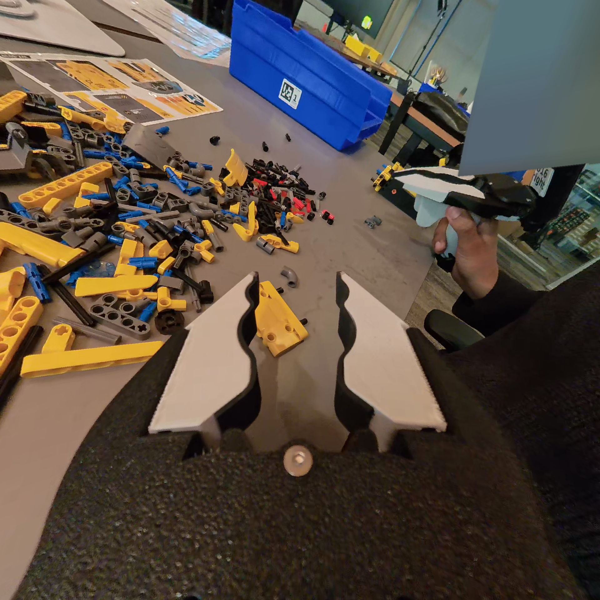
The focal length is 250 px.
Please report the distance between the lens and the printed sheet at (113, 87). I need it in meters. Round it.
0.28

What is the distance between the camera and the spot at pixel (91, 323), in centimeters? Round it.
13

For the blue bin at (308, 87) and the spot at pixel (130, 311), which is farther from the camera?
blue bin at (308, 87)

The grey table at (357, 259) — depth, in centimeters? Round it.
29

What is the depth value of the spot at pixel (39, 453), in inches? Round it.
4

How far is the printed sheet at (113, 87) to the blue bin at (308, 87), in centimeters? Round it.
30

